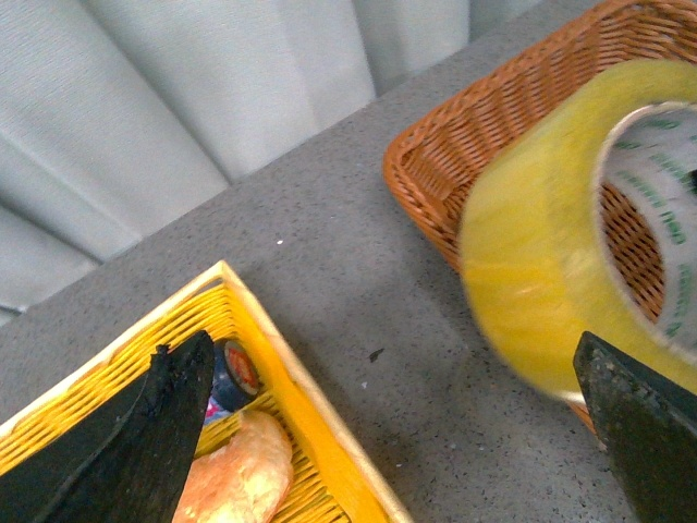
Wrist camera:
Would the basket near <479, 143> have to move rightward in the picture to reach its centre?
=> no
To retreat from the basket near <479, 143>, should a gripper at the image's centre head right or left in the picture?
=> left
